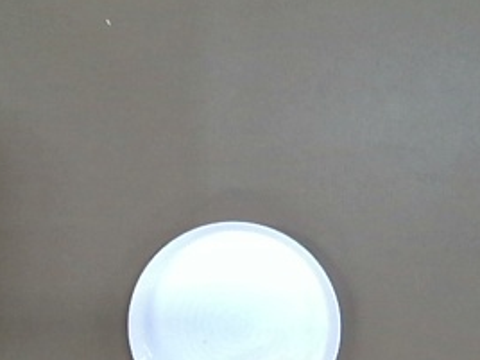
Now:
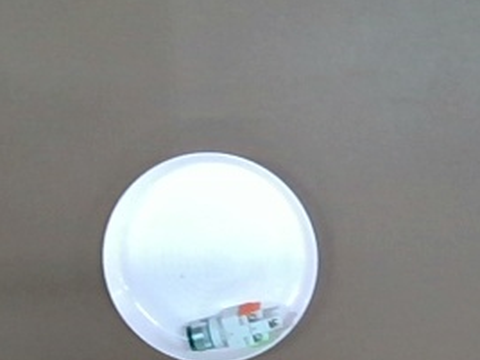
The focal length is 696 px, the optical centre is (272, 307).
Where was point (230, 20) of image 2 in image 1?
[261, 95]
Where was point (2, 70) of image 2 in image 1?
[38, 136]
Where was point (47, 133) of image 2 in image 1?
[78, 197]
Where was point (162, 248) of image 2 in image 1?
[186, 313]
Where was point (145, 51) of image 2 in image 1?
[178, 121]
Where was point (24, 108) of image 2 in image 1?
[57, 173]
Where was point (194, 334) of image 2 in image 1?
out of view
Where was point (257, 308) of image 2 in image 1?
out of view
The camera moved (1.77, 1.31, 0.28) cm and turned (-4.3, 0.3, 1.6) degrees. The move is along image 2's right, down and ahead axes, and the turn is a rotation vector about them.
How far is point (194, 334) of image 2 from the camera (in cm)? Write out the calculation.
In image 1: out of view, so can't triangulate
Depth ≈ 60.7 cm
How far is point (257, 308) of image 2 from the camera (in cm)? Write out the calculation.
In image 1: out of view, so can't triangulate
Depth ≈ 61.1 cm
